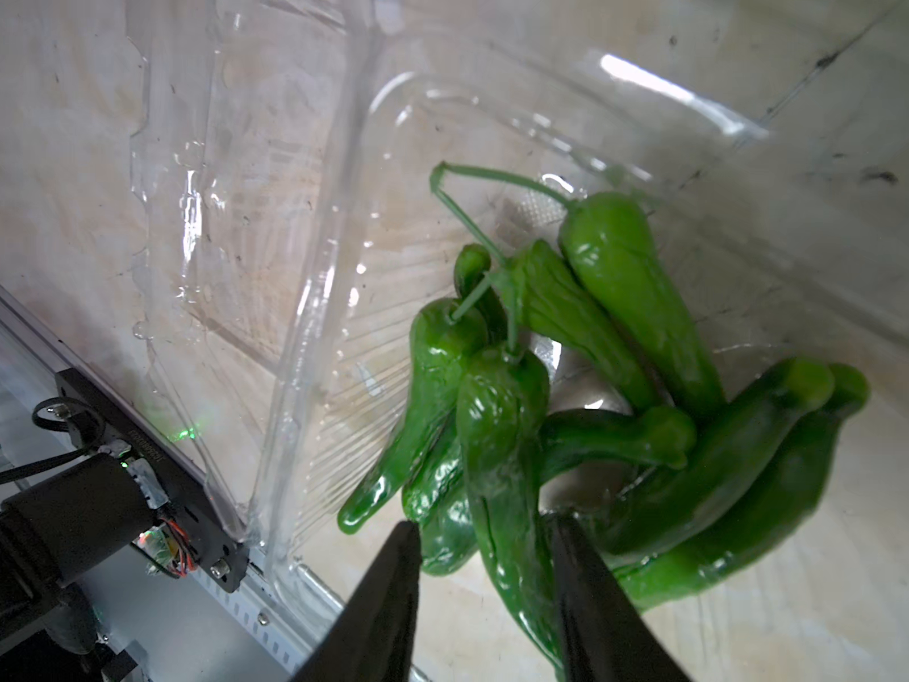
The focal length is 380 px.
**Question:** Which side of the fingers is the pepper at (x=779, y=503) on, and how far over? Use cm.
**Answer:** right 6.9 centimeters

